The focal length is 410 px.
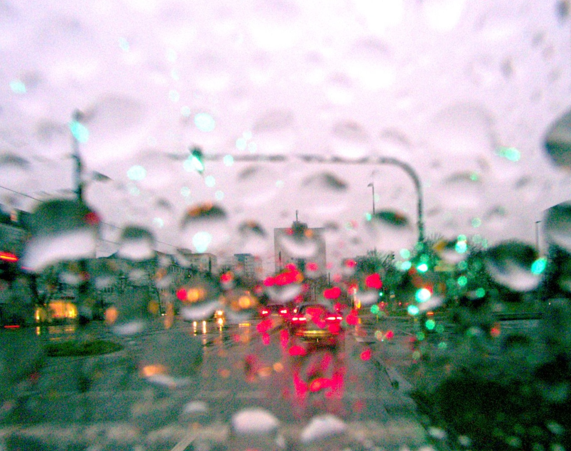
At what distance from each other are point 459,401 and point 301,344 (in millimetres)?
7701

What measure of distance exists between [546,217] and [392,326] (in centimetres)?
532

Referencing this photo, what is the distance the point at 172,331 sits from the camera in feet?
148

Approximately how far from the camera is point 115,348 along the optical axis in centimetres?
1477

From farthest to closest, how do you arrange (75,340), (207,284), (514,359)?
(207,284)
(75,340)
(514,359)

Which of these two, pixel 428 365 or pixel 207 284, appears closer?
pixel 428 365

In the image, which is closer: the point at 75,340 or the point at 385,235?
the point at 385,235

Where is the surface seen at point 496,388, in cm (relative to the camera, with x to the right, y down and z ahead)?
(308, 231, 534)

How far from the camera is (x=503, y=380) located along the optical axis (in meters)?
6.03

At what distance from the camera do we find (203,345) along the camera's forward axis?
45447mm

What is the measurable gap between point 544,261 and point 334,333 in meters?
40.0

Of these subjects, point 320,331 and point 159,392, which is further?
point 320,331

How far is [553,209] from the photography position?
6187mm

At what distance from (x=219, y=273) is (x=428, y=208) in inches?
1990

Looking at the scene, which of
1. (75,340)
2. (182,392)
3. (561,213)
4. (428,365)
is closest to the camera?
(561,213)

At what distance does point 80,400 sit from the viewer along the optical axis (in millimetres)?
6650

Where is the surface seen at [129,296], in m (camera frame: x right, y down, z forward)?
(-29.64, 13.93, 79.70)

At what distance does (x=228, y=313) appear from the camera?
4369 cm

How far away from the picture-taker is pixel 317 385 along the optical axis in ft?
39.1

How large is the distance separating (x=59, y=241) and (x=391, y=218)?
71.7m

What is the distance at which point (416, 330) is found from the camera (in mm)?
10316

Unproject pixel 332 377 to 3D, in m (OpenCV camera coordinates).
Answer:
(1.47, 4.66, 11.97)

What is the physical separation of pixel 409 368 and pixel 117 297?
75647 millimetres
